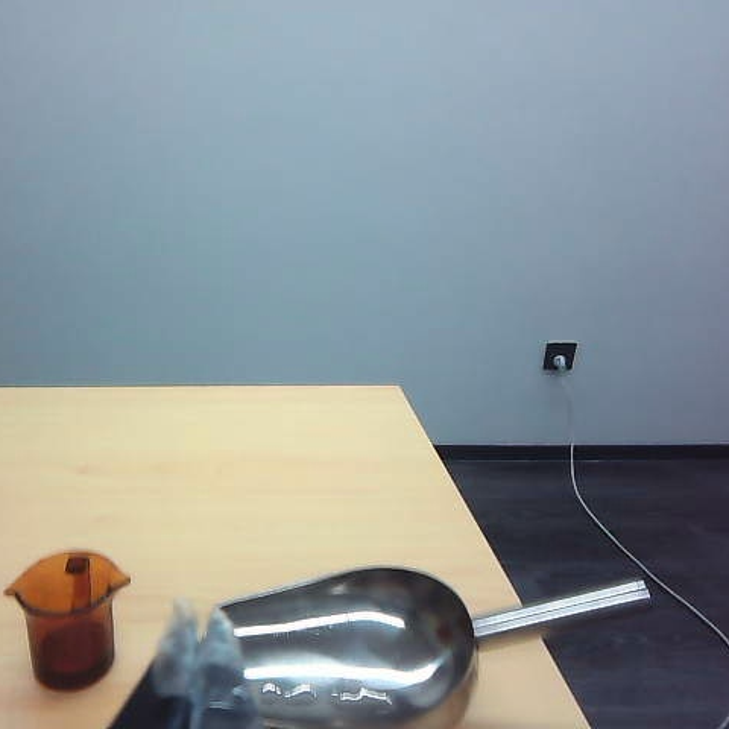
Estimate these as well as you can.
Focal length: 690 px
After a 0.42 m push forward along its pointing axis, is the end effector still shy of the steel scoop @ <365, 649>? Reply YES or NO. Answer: NO.
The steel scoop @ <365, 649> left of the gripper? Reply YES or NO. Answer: NO.
